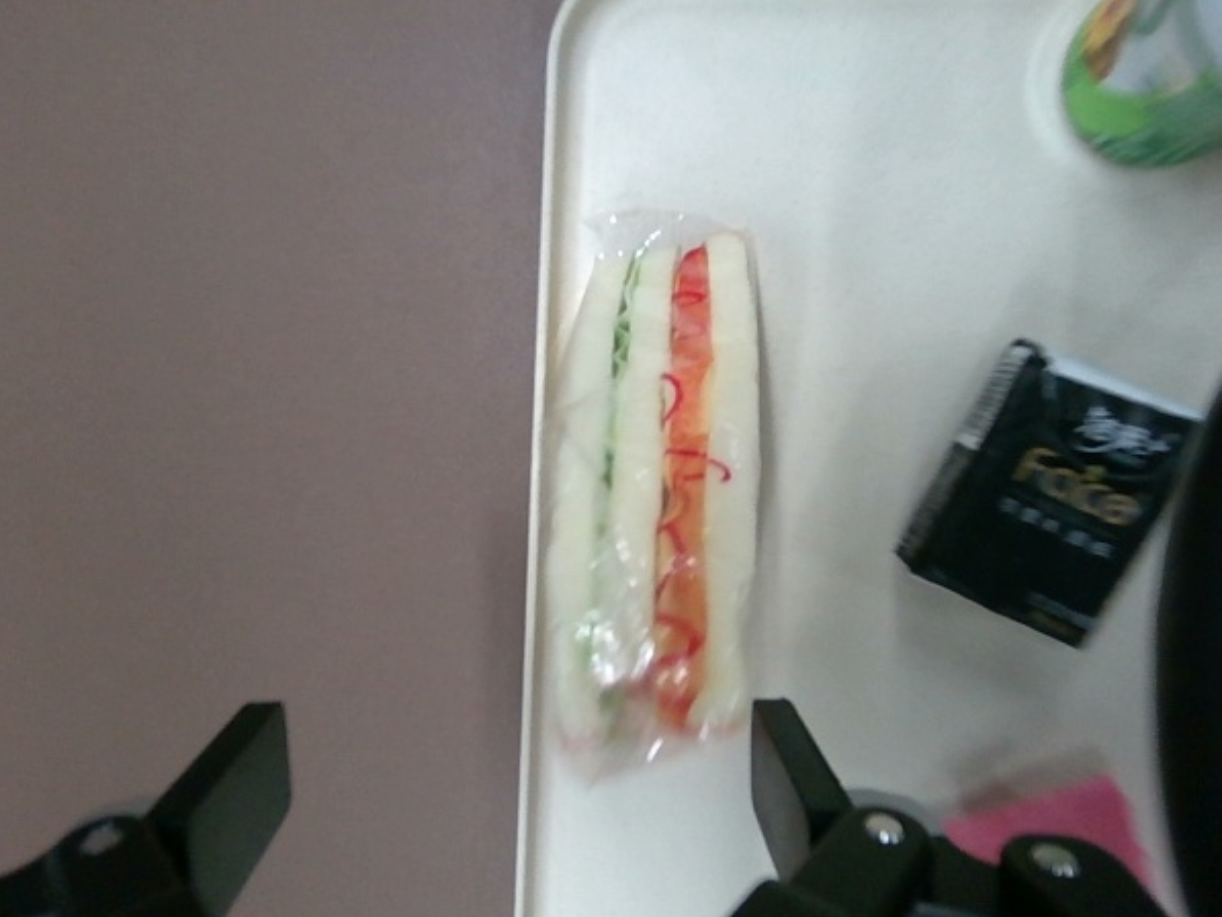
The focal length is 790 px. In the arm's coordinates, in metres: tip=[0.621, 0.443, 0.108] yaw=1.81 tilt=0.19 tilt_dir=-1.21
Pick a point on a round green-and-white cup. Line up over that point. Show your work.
Round green-and-white cup: at (1137, 58)
Where the gripper would land: (605, 560)
Offset right in the image ≈ 0.132 m
Offset up in the image ≈ 0.133 m
Image right, in the arm's axes = (cos(yaw), sin(yaw)) = (cos(1.81), sin(1.81)) = (-0.237, 0.972)
Image up, in the arm's axes = (-sin(yaw), cos(yaw)) = (-0.972, -0.237)
Move = offset right × image right + offset up × image up = 0.132 × (-0.237, 0.972) + 0.133 × (-0.972, -0.237) = (-0.161, 0.097) m
Goal = tip + move = (0.621, 0.443) + (-0.161, 0.097) = (0.460, 0.540) m
Distance to move = √((-0.161)² + 0.097²) = 0.188 m
Lined up before moving (within 0.02 m)? 0.188 ≥ 0.02, so no
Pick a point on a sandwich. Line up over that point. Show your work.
Sandwich: at (653, 482)
Where the gripper would land: (605, 560)
Offset right in the image ≈ 0.016 m
Offset up in the image ≈ 0.026 m
Image right, in the arm's axes = (cos(yaw), sin(yaw)) = (cos(1.81), sin(1.81)) = (-0.237, 0.972)
Image up, in the arm's axes = (-sin(yaw), cos(yaw)) = (-0.972, -0.237)
Move = offset right × image right + offset up × image up = 0.016 × (-0.237, 0.972) + 0.026 × (-0.972, -0.237) = (-0.029, 0.009) m
Goal = tip + move = (0.621, 0.443) + (-0.029, 0.009) = (0.592, 0.452) m
Distance to move = √((-0.029)² + 0.009²) = 0.030 m
Lined up before moving (within 0.02 m)? 0.030 ≥ 0.02, so no
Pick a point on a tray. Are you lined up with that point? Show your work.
Tray: at (877, 191)
Where the gripper would land: (605, 560)
Offset right in the image ≈ 0.080 m
Offset up in the image ≈ 0.110 m
Image right, in the arm's axes = (cos(yaw), sin(yaw)) = (cos(1.81), sin(1.81)) = (-0.237, 0.972)
Image up, in the arm's axes = (-sin(yaw), cos(yaw)) = (-0.972, -0.237)
Move = offset right × image right + offset up × image up = 0.080 × (-0.237, 0.972) + 0.110 × (-0.972, -0.237) = (-0.126, 0.052) m
Goal = tip + move = (0.621, 0.443) + (-0.126, 0.052) = (0.495, 0.495) m
Distance to move = √((-0.126)² + 0.052²) = 0.136 m
Lined up (within 0.02 m)? 0.136 ≥ 0.02, so no
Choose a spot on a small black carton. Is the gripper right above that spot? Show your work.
Small black carton: at (1051, 494)
Where the gripper would land: (605, 560)
Offset right in the image ≈ 0.123 m
Offset up in the image ≈ 0.027 m
Image right, in the arm's axes = (cos(yaw), sin(yaw)) = (cos(1.81), sin(1.81)) = (-0.237, 0.972)
Image up, in the arm's axes = (-sin(yaw), cos(yaw)) = (-0.972, -0.237)
Move = offset right × image right + offset up × image up = 0.123 × (-0.237, 0.972) + 0.027 × (-0.972, -0.237) = (-0.055, 0.113) m
Goal = tip + move = (0.621, 0.443) + (-0.055, 0.113) = (0.566, 0.556) m
Distance to move = √((-0.055)² + 0.113²) = 0.126 m
Lined up (within 0.02 m)? 0.126 ≥ 0.02, so no
